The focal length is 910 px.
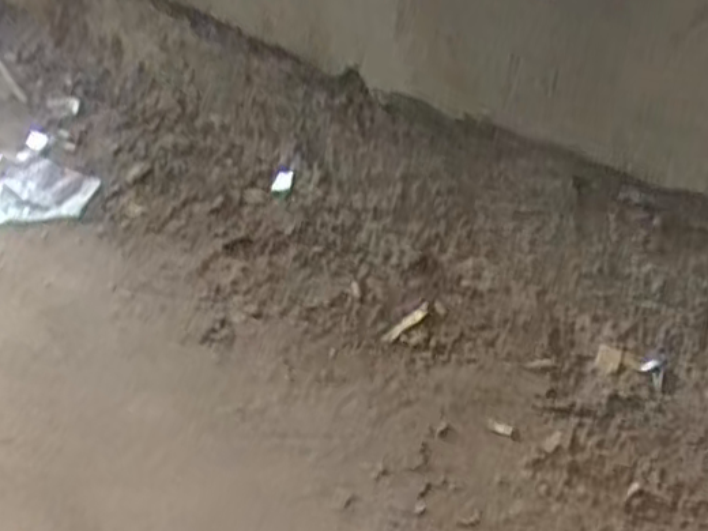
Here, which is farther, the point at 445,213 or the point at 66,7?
the point at 66,7

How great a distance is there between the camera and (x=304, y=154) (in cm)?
127.1

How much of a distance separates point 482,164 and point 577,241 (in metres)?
0.148

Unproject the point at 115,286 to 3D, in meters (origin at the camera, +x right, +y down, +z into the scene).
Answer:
(-0.319, 0.028, 1.226)

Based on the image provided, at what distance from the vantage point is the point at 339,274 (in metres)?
1.187

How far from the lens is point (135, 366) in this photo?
1.095 m

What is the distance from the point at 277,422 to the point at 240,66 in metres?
0.563

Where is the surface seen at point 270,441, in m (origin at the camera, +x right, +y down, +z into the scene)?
(-0.092, 0.194, 1.000)

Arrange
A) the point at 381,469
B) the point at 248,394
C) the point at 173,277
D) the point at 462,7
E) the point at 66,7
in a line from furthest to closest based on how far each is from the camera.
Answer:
the point at 66,7, the point at 173,277, the point at 248,394, the point at 381,469, the point at 462,7

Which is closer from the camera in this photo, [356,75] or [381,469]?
[381,469]

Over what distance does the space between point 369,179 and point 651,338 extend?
0.427 meters

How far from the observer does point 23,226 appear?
1.364 meters

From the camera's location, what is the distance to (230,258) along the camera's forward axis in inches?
48.24

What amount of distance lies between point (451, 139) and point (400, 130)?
73 mm

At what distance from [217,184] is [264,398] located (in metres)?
0.453

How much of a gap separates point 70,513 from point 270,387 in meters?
0.253

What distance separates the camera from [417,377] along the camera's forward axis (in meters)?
1.034

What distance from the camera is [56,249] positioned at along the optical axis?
50.97 inches

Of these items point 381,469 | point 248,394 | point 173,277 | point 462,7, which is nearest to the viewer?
point 462,7

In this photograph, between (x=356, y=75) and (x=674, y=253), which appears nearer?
(x=674, y=253)

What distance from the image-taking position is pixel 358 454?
3.177ft

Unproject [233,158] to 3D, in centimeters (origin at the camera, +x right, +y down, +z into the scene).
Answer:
(-18.0, -16.0, 136.9)

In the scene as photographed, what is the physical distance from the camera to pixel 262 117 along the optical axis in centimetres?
132.0
